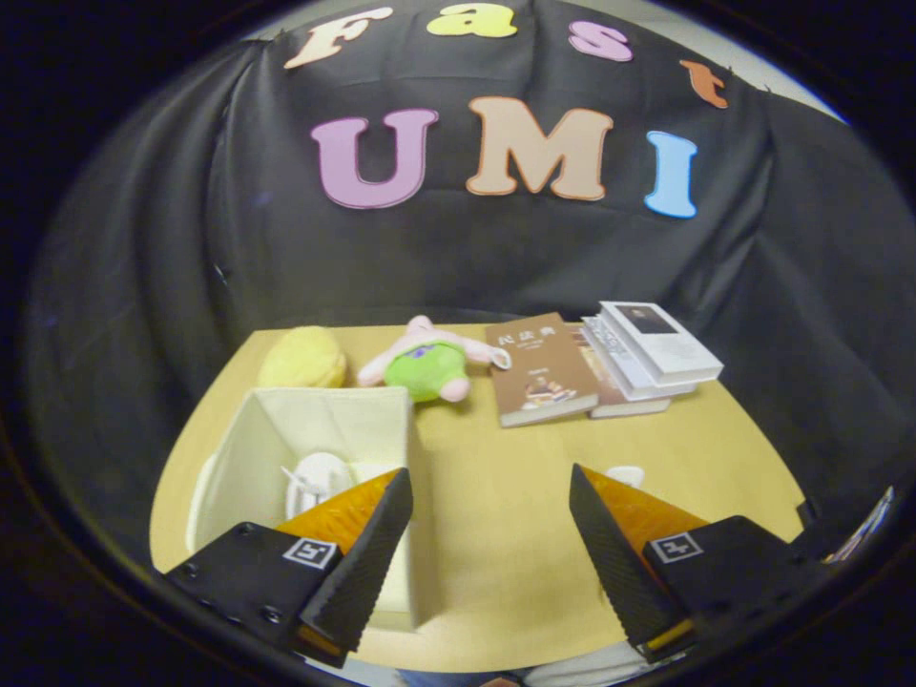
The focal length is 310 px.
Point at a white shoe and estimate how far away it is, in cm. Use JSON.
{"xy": [317, 482], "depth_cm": 30.7}
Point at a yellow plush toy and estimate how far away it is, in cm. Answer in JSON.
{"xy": [302, 359], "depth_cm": 47.0}
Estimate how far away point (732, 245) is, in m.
0.717
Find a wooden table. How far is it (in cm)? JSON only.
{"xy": [496, 515], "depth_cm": 35.8}
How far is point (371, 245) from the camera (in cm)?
69.4
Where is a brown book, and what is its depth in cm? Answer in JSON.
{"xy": [541, 370], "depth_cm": 53.6}
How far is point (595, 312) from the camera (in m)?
0.876
